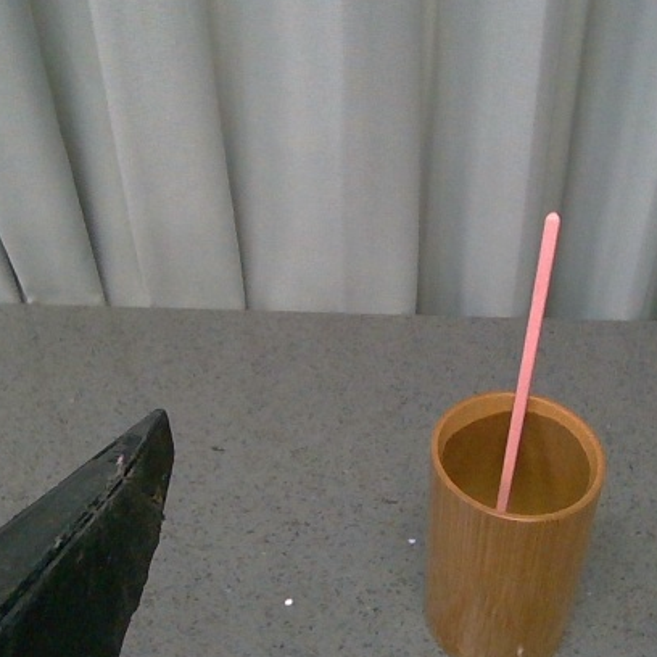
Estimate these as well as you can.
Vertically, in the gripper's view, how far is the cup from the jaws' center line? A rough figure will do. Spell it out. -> Down: one hundred eighty-eight millimetres.
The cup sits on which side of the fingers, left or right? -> Right.
